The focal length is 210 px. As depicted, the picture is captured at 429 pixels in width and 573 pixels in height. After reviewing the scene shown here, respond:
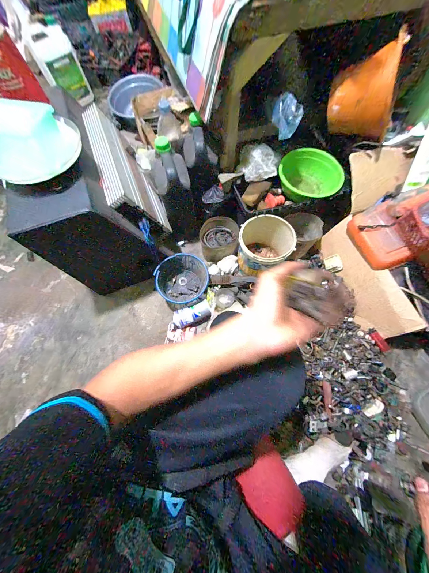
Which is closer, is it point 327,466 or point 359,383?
point 327,466

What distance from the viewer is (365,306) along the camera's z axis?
70.6 centimetres

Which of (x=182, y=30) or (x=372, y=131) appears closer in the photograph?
(x=182, y=30)

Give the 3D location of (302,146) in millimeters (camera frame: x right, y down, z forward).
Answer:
(317, -504, 766)

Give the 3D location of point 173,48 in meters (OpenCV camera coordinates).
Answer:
(-0.129, -0.743, 0.663)

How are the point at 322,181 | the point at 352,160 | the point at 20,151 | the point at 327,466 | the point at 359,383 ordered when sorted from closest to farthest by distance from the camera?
the point at 20,151, the point at 327,466, the point at 359,383, the point at 352,160, the point at 322,181

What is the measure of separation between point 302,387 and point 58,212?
83.9 cm

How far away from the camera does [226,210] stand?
0.792 meters

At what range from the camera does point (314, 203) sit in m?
0.752

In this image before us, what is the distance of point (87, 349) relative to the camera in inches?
29.50

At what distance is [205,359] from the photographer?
0.260 metres

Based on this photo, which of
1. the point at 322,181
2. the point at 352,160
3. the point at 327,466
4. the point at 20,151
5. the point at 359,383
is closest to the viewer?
the point at 20,151

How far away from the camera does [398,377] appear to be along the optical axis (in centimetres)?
71.9

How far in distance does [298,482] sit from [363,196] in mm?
877

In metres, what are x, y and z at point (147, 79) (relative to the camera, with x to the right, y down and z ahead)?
(-0.343, -1.050, 1.078)

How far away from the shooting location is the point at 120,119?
1170 mm

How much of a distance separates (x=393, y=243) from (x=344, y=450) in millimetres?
607

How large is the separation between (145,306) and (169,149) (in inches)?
21.23

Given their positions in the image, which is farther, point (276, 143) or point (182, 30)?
point (276, 143)

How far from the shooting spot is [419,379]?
0.698m

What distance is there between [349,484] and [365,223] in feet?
2.475

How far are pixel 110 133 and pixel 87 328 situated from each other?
2.156 ft

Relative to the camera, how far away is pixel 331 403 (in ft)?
2.050
